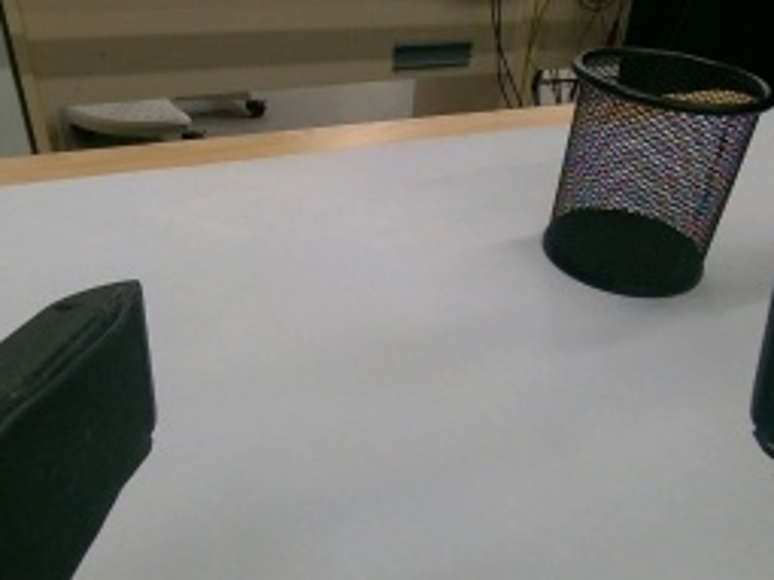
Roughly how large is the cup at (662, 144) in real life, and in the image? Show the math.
Actual span: about 12.6 cm
Edges: (636, 296), (678, 54)
Span in pixels = sqrt((678 - 636)^2 + (296 - 54)^2) = 246 px
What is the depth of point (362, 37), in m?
1.509
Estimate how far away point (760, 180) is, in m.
0.450
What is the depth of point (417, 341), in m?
0.281
